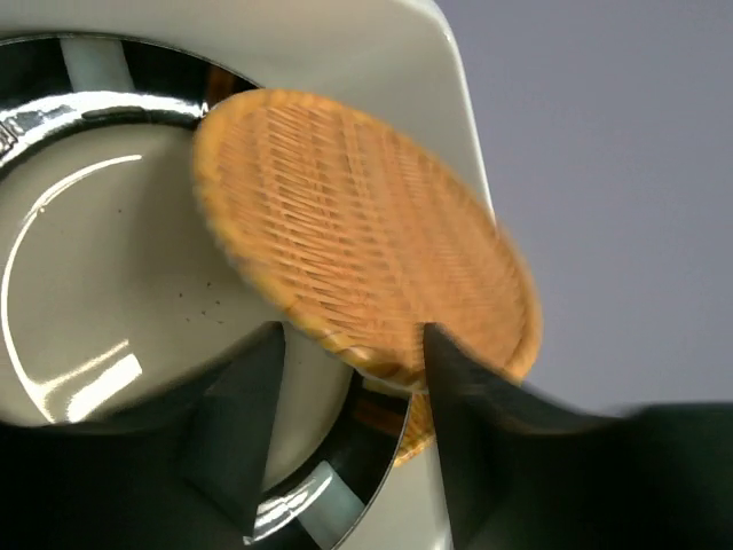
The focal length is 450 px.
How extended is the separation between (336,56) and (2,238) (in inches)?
7.39

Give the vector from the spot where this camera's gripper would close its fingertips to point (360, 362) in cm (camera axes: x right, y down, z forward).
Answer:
(0.3, 0.9, -0.8)

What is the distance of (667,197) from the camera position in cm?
41.7

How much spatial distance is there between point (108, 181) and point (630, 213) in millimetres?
446

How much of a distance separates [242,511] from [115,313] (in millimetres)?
103

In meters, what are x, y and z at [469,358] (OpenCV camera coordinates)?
(0.024, 0.018, 0.107)

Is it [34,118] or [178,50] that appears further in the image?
[178,50]

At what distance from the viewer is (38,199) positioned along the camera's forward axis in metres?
0.150

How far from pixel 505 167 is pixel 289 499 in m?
0.403

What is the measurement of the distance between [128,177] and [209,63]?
6.1 centimetres

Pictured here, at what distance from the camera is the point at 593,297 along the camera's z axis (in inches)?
19.02

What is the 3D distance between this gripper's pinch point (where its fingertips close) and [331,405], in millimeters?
77

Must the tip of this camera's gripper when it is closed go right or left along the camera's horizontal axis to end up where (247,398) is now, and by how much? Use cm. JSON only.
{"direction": "left", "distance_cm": 2.1}

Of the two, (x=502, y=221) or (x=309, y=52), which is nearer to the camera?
(x=309, y=52)

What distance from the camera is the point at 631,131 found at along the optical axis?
0.411m

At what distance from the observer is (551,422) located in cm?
3.9

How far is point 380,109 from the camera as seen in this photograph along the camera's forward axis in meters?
0.318

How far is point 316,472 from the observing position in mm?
192

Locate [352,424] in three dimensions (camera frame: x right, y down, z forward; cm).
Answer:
(-0.8, 6.7, 20.8)

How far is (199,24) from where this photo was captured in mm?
167

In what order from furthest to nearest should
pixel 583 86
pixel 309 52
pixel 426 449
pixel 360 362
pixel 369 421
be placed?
1. pixel 583 86
2. pixel 426 449
3. pixel 309 52
4. pixel 369 421
5. pixel 360 362

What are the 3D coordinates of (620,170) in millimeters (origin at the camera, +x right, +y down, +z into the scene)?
(241, -107, 427)

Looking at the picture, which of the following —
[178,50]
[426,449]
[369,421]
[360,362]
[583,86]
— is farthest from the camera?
[583,86]

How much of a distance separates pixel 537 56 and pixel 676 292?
0.270 meters

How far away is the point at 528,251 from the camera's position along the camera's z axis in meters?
0.498

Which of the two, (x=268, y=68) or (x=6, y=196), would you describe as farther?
(x=268, y=68)

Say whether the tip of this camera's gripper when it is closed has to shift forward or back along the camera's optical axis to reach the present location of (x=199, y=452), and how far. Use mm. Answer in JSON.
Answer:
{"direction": "back", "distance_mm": 79}
